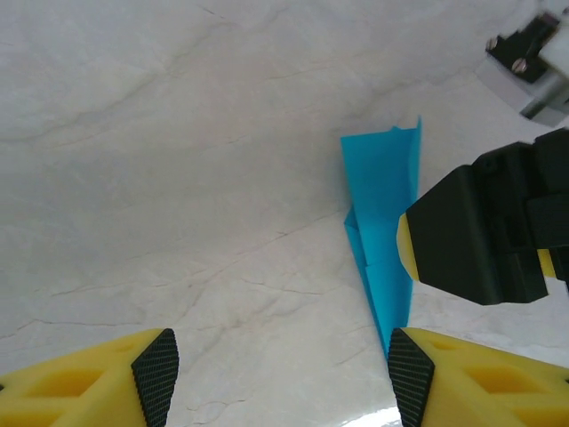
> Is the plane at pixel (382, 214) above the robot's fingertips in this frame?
yes
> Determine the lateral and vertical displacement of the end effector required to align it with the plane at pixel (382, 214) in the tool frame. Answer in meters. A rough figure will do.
0.08 to the right; 0.05 down
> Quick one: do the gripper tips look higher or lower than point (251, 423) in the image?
higher
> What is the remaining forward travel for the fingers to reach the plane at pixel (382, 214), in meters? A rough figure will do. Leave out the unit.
0.18
